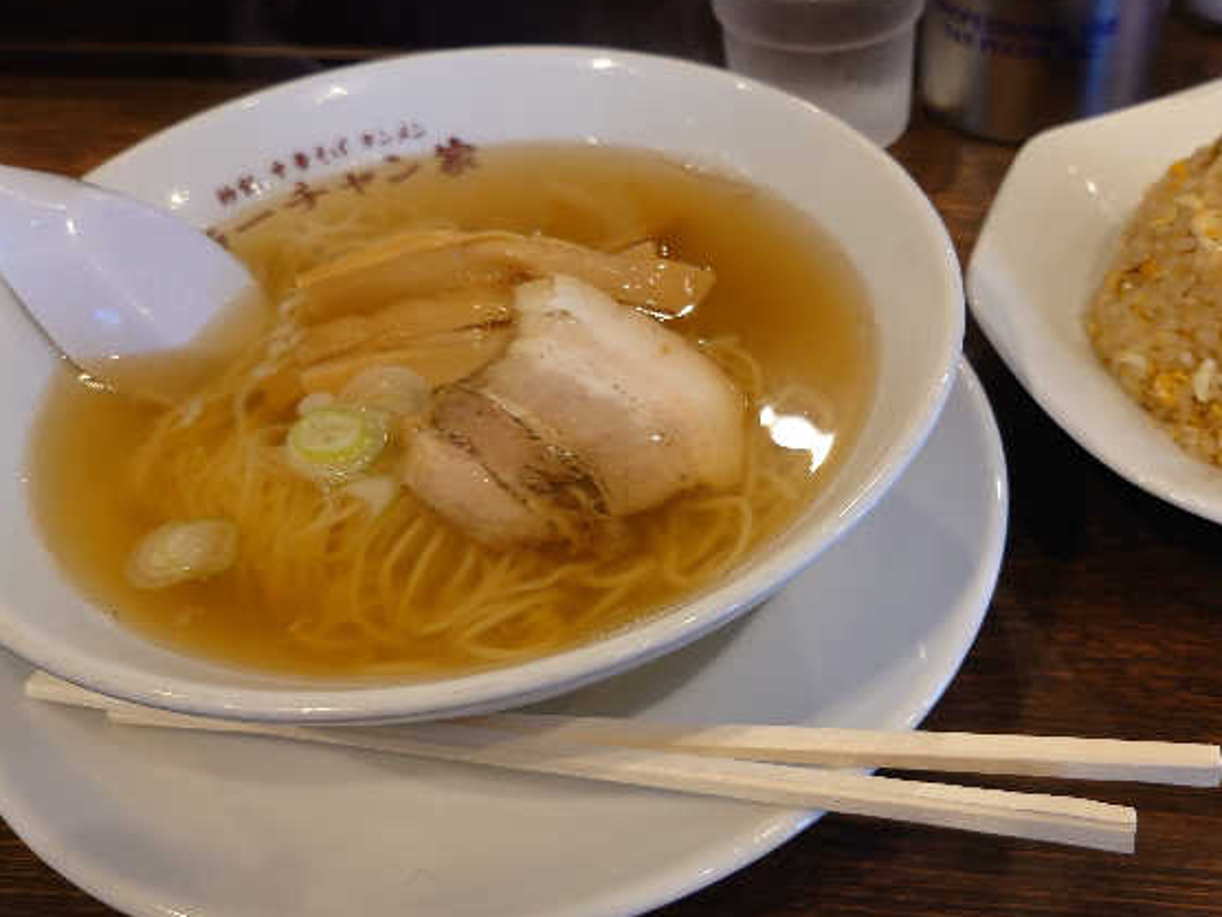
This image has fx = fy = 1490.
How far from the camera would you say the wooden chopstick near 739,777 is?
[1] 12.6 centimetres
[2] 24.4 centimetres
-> 2
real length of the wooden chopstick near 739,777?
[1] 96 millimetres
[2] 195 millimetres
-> 2
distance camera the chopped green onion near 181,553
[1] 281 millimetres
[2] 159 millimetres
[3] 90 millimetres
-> 1
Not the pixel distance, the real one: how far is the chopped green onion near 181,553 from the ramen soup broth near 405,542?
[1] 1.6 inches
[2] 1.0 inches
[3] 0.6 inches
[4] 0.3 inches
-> 1
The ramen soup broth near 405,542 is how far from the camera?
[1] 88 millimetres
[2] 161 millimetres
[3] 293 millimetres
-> 3
